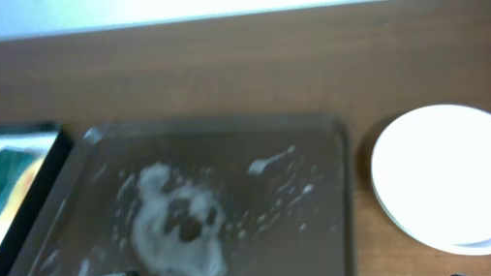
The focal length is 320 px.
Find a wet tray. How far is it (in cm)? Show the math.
Pixel: (199, 202)
Edges: (32, 231), (351, 231)
Span in pixels = 351 - 32 = 319 px
True span ≈ 41.4 cm
Distance = focal length * true span / span in pixels = 320 * 41.4 / 319 = 41.5 cm
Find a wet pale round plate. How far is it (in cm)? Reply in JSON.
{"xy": [460, 174], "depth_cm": 38.3}
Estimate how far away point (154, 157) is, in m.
0.460
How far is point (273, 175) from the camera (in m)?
0.415
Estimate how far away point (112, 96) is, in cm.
54.9
